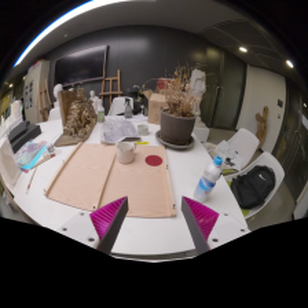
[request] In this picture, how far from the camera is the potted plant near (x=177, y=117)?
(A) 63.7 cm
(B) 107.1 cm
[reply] A
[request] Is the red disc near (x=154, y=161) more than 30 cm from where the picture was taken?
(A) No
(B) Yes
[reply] B
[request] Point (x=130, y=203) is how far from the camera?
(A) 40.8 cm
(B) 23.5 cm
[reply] A
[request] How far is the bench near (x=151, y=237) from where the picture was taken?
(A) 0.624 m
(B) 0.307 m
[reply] B
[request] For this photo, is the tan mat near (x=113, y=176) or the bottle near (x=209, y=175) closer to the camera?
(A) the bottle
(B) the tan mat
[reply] A
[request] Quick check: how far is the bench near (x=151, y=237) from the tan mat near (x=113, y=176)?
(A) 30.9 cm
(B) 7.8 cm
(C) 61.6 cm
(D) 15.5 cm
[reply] A
